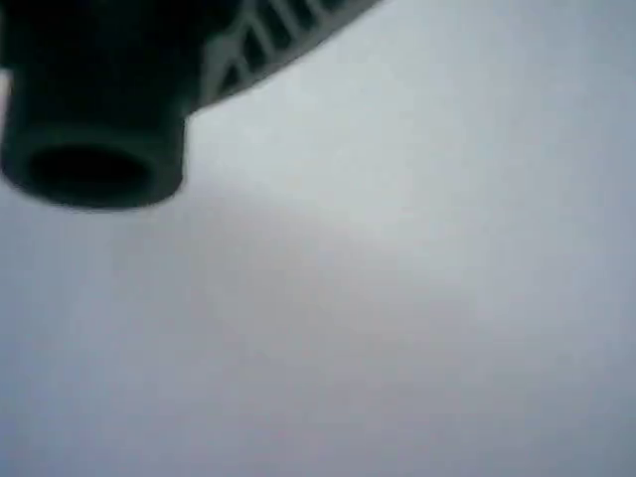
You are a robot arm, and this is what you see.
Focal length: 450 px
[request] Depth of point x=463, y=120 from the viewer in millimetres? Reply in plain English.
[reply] 144 mm, roughly.
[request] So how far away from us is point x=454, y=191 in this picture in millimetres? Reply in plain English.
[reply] It's roughly 152 mm from the lens.
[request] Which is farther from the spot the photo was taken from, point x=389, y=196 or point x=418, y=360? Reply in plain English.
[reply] Point x=418, y=360 is further away.
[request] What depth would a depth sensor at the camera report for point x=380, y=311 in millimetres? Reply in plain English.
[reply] Estimated at 170 mm.
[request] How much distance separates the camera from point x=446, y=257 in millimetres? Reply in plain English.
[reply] The depth is 161 mm.
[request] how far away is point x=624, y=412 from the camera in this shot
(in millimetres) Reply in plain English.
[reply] Maybe 184 mm.
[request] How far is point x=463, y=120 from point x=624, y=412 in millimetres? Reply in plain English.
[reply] It comes to 141 mm.
